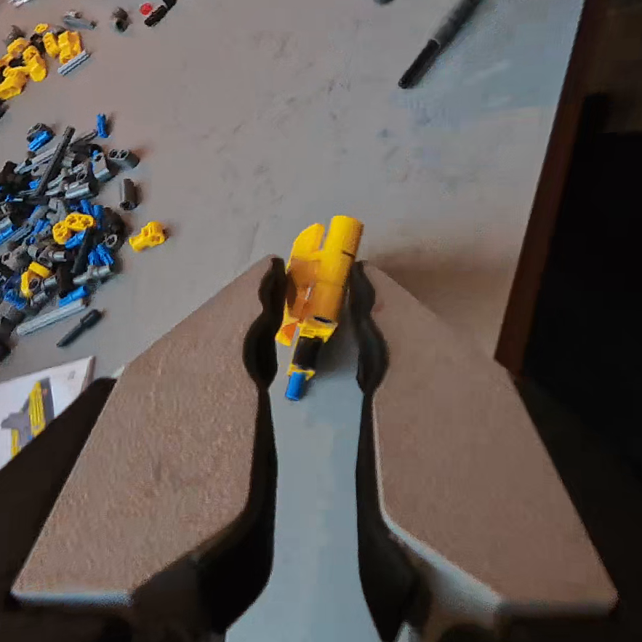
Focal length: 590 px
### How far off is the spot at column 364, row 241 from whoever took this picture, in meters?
0.218m

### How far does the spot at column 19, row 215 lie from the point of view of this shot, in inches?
12.8in

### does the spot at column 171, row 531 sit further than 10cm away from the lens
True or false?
False

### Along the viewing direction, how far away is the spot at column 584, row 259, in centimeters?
28.4cm

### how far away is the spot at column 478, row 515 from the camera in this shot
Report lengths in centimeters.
7.3cm

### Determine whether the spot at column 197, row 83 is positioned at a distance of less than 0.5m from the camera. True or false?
True

